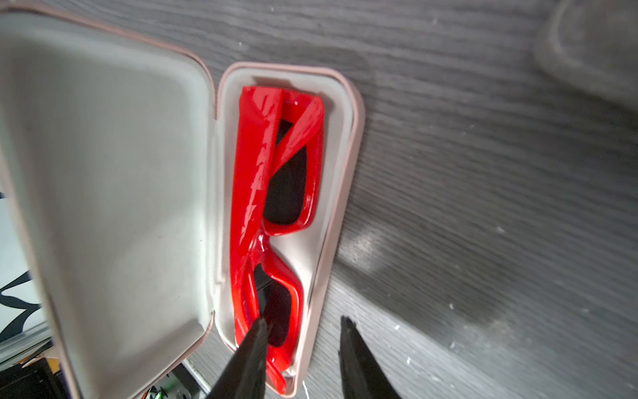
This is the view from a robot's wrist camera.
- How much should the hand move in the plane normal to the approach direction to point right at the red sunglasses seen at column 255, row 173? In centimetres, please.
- Left by 2.2 centimetres / up by 5.7 centimetres
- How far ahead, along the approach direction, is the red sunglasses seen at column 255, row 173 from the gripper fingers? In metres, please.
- Approximately 0.022 metres
